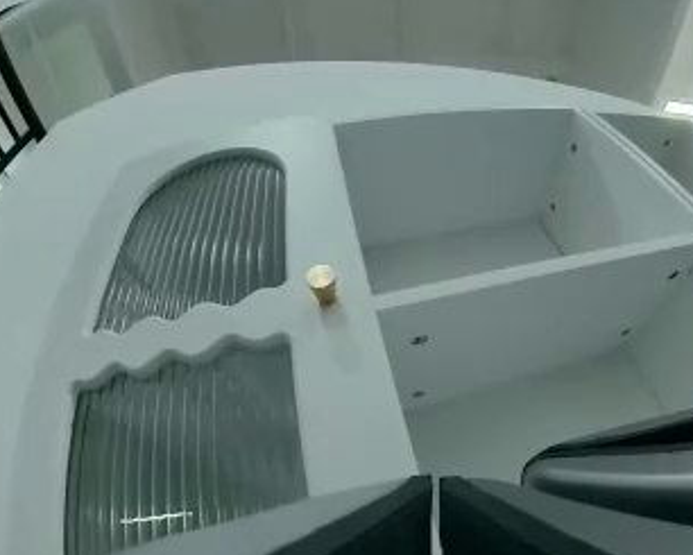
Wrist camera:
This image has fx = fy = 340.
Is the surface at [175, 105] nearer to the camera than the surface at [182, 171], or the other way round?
surface at [182, 171]
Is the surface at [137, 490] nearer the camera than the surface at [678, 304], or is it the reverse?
surface at [137, 490]
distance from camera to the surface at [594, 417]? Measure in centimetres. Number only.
35.6
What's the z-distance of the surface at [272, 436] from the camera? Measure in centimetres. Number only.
19.3
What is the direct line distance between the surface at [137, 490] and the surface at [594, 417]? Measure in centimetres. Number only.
50.0
